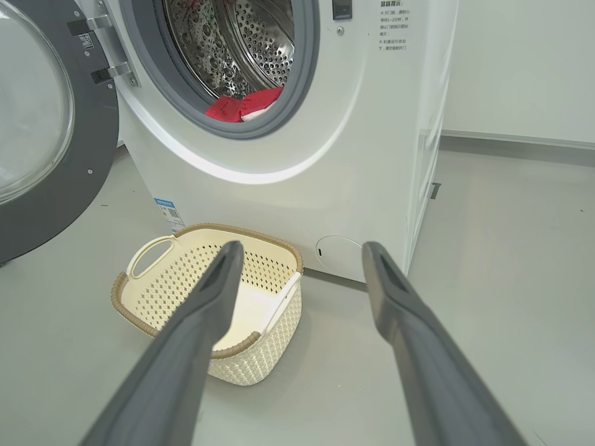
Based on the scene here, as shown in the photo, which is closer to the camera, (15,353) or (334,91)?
(334,91)

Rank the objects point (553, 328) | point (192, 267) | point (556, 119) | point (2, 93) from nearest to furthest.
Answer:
point (2, 93) < point (553, 328) < point (192, 267) < point (556, 119)

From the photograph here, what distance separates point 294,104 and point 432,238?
1.340 ft

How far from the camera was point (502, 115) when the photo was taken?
0.775 meters

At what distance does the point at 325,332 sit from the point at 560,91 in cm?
75.7

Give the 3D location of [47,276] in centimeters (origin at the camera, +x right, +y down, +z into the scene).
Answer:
(-59.5, 12.8, 70.4)

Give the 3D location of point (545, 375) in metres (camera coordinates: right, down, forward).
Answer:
(0.327, 0.201, 0.402)

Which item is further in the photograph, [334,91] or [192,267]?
[192,267]

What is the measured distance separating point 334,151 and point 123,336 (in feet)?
1.595

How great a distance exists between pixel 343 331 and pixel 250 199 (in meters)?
0.265

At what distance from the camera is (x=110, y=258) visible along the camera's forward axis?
727mm

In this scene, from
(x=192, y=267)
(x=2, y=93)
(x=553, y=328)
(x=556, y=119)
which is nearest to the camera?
(x=2, y=93)

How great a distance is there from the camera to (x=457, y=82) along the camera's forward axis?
772 millimetres

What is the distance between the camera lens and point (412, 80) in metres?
0.313

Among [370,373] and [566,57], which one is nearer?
[370,373]

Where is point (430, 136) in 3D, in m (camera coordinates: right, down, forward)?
(0.194, -0.126, 0.452)

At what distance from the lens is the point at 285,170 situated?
18.49 inches

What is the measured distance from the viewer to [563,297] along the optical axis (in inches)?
19.28

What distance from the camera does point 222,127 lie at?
473 mm

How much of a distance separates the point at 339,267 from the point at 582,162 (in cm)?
72.9

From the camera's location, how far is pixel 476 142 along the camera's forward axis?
35.86 inches

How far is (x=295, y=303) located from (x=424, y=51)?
0.337m

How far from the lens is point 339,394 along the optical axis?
16.43 inches
